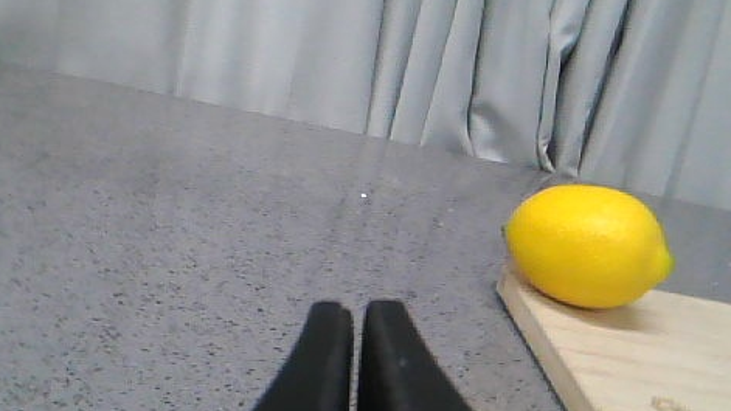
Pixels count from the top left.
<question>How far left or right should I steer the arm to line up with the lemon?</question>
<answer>From here, 12.2 cm to the right.</answer>
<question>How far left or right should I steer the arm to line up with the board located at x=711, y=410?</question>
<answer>From here, 16.3 cm to the right.</answer>
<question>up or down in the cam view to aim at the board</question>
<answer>It's down.</answer>
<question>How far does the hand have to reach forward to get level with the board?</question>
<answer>18.7 cm along the approach axis.</answer>
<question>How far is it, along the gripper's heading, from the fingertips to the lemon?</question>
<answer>26.0 cm forward.</answer>
